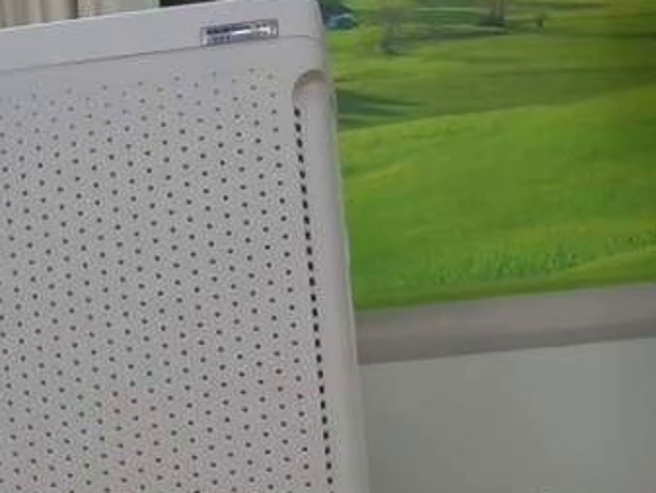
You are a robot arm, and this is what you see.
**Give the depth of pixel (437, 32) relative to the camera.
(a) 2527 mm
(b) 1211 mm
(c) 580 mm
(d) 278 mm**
b

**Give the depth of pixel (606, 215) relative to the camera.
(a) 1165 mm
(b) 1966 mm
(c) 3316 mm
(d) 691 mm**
a

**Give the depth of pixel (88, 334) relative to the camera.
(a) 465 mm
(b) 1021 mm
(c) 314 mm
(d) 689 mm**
d

